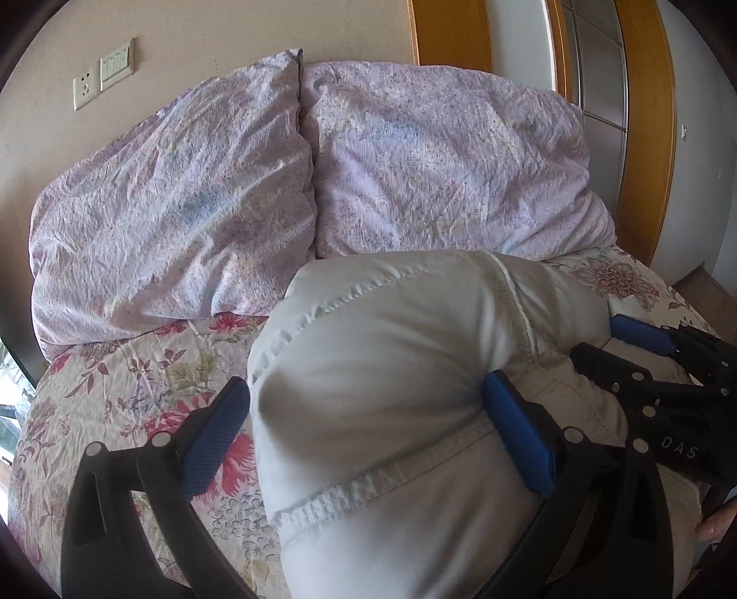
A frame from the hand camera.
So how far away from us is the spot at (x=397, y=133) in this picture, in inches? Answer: 11.9 in
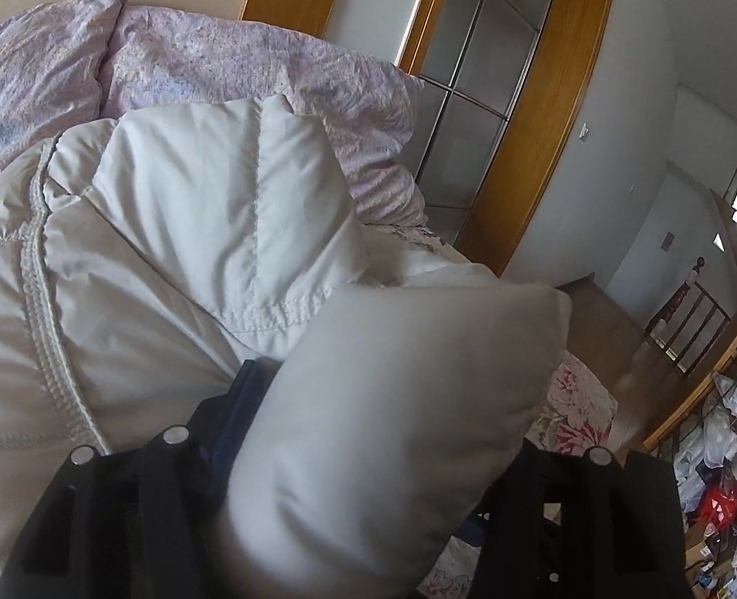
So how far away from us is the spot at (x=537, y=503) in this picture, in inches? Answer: 2.1 in
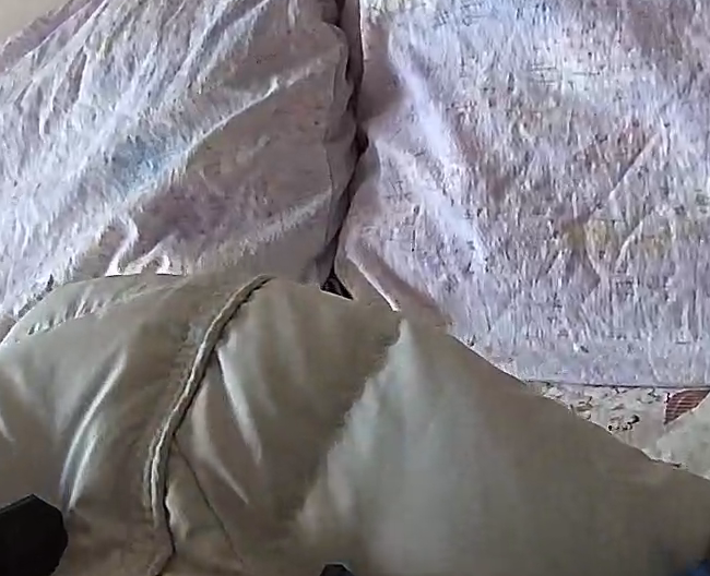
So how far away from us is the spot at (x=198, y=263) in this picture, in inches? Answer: 15.9 in
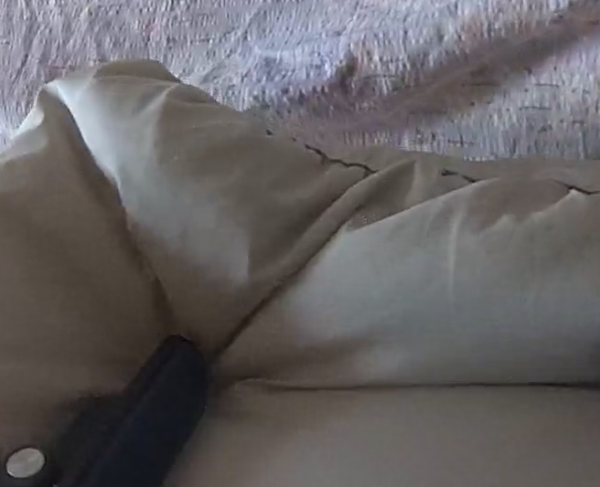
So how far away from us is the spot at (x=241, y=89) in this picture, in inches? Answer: 6.9 in
